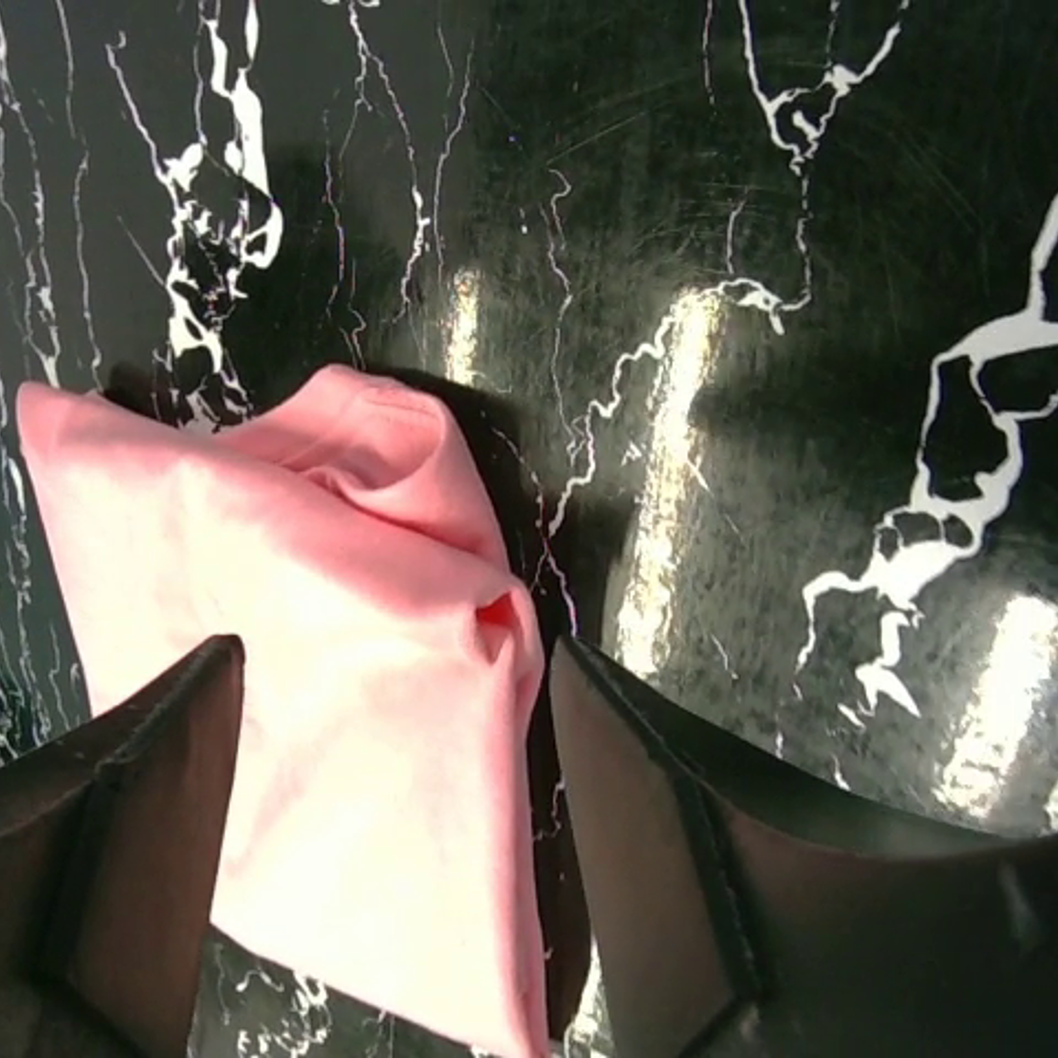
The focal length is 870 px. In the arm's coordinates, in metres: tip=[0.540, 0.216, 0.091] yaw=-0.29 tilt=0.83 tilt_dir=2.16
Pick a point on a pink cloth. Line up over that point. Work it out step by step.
Pink cloth: pixel (325, 530)
Spot straight below the gripper: (612, 523)
Gap right in the picture ≈ -0.064 m
Gap up in the picture ≈ -0.007 m
Picture right, in the arm's axes = (cos(yaw), sin(yaw)) = (cos(-0.29), sin(-0.29)) = (0.958, -0.286)
Picture up, in the arm's axes = (-sin(yaw), cos(yaw)) = (0.286, 0.958)
Move = gap right · picture right + gap up · picture up = -0.064 · (0.958, -0.286) + (-0.007) · (0.286, 0.958) = (-0.063, 0.012) m
Goal = tip + move = (0.540, 0.216) + (-0.063, 0.012) = (0.477, 0.228) m
Distance to move = √((-0.063)² + 0.012²) = 0.064 m
Lined up already (within 0.02 m)? 0.064 ≥ 0.02, so no
